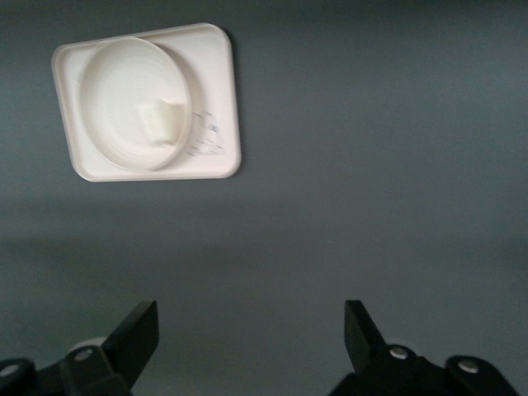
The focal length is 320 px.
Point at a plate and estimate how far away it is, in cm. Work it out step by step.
Pixel: (129, 76)
Opposite edges: (135, 37), (135, 169)
Span in the image = 169 - 37 = 132 px
Physical span ~ 20.3 cm
Distance from the camera = focal length * physical span / span in the image = 320 * 20.3 / 132 = 49.2 cm
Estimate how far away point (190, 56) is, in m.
0.469
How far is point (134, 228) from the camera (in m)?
0.560
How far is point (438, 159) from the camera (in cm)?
42.4
